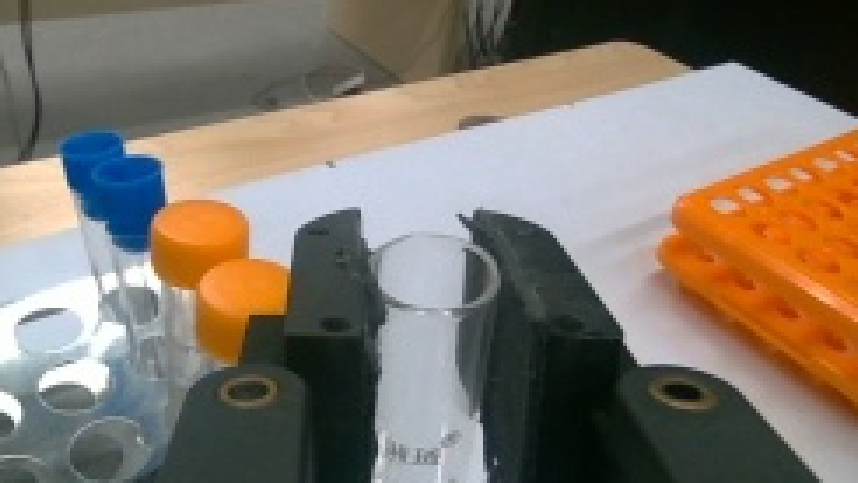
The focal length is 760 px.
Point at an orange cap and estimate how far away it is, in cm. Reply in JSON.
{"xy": [197, 232], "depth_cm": 15.8}
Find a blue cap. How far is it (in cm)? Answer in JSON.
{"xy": [89, 148], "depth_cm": 19.6}
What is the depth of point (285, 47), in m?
2.283
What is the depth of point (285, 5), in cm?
255.3
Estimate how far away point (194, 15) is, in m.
2.419
